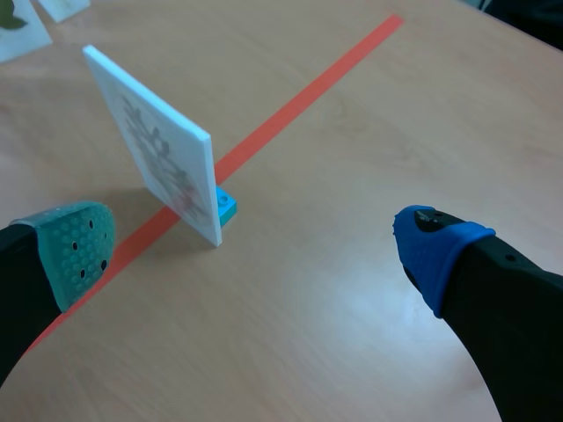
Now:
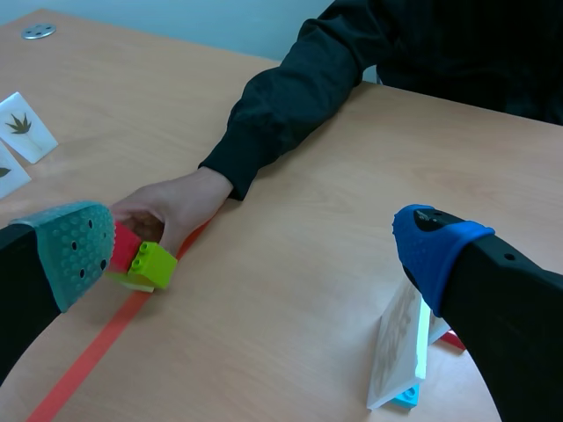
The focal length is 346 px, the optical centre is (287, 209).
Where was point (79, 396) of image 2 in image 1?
[74, 326]
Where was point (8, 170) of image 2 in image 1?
[24, 24]
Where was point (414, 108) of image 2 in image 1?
[543, 63]
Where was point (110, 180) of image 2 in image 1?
[147, 67]
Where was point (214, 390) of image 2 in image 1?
[231, 360]
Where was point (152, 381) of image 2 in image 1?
[160, 329]
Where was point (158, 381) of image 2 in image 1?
[168, 331]
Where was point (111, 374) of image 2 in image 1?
[114, 308]
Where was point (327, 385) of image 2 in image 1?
[366, 388]
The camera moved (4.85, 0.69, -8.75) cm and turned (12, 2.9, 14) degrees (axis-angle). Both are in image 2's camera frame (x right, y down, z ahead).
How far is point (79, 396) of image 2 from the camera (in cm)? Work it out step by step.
Match in image 1: (74, 326)
Lens distortion: small
With the camera's turn undone = (74, 326) rotated by (-12, -2.9, -14) degrees = (71, 480)
Parallax in y = 480 − 396 = 84 px
Pixels from centre = 480 − 209 = 271 px
Depth = (focal length × move down − pixels from centre × move ahead) ÷ parallax = (346 × 0.69 − 271 × (-8.75)) ÷ 84 = (238.74 − (-2371.25)) ÷ 84 = 2609.99 ÷ 84 = 31.1 cm
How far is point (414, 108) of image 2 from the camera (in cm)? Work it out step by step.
Match in image 1: (543, 63)
Lens distortion: small
With the camera's turn undone = (543, 63) rotated by (-12, -2.9, -14) degrees = (470, 97)
Parallax in x = 470 − 414 = 56 px
Pixels from centre = 470 − 287 = 183 px
Depth = (focal length × move right − pixels from centre × move ahead) ÷ parallax = (346 × 4.85 − 183 × (-8.75)) ÷ 56 = (1678.1 − (-1601.25)) ÷ 56 = 3279.35 ÷ 56 = 58.6 cm
